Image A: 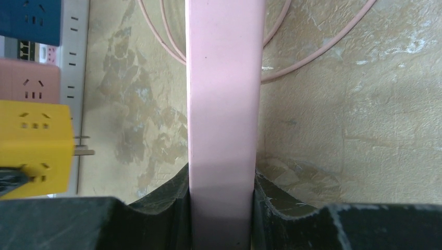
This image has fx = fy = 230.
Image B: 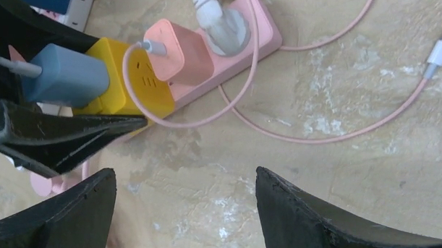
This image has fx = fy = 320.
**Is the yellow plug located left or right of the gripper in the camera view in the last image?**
left

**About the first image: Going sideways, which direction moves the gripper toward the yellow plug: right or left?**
left

